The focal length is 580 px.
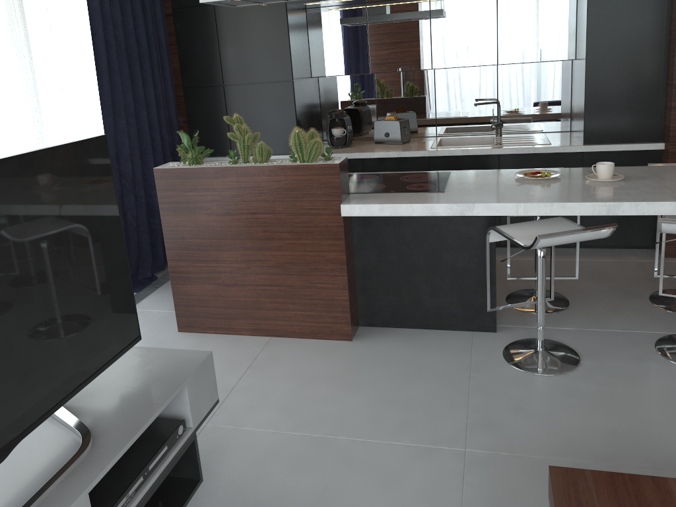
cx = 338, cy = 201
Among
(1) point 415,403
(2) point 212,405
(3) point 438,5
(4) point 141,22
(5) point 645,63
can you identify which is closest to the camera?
(2) point 212,405

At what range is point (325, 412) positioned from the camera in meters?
2.50

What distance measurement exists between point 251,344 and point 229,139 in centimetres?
199

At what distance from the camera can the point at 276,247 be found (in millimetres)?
3073

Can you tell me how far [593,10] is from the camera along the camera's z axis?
378cm

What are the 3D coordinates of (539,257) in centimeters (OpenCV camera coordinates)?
(92, 26, 268)

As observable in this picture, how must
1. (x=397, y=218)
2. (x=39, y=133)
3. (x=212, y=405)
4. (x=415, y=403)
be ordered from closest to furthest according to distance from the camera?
(x=212, y=405) → (x=415, y=403) → (x=397, y=218) → (x=39, y=133)

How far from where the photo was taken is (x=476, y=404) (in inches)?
97.5

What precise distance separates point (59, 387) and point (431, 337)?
195cm

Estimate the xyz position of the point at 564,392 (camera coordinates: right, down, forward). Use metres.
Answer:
(0.98, 0.82, 2.51)

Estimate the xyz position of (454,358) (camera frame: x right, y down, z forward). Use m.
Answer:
(0.57, 0.77, 2.85)

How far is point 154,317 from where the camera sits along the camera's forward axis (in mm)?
3596

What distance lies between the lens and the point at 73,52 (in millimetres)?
3628

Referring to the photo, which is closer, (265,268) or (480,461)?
(480,461)

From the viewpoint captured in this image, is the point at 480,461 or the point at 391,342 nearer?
the point at 480,461

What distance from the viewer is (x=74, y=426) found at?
1.63 m

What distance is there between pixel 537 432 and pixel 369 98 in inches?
129

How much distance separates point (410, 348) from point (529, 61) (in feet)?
8.30

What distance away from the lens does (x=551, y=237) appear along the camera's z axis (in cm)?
239

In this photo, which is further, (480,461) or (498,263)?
(498,263)

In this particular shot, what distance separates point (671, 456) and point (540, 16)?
319 centimetres

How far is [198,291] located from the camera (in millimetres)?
3263

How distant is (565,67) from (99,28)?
338cm
